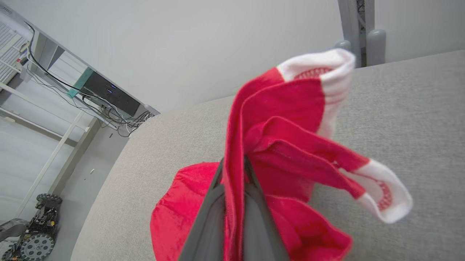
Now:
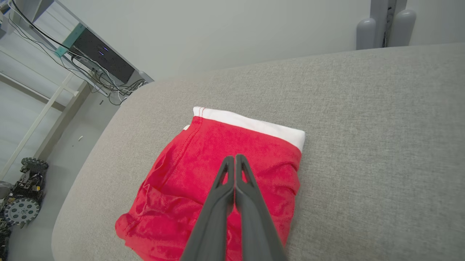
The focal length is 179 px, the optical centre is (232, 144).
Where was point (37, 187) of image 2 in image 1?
[52, 223]
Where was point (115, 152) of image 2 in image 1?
[125, 182]
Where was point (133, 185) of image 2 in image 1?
[142, 212]
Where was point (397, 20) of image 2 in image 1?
[369, 40]
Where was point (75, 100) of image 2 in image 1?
[86, 135]
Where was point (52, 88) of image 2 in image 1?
[64, 126]
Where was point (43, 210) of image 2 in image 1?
[58, 245]
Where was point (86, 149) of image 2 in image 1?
[98, 182]
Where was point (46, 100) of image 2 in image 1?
[59, 138]
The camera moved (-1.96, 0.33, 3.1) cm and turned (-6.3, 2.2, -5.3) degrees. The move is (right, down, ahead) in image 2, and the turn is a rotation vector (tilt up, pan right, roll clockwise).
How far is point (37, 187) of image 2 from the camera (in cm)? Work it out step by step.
Same point in image 1: (52, 223)
Lens distortion: too large to triangulate
Depth by eye ~ 134.0 cm
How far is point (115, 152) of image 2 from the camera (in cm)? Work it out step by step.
Same point in image 1: (125, 182)
Lens distortion: small
Corrected for the turn = (125, 182) rotated by (6.3, -2.2, 5.3) degrees = (115, 152)
Parallax in x = 115 - 115 = 0 px, too small to triangulate
Depth by eye ~ 40.1 cm
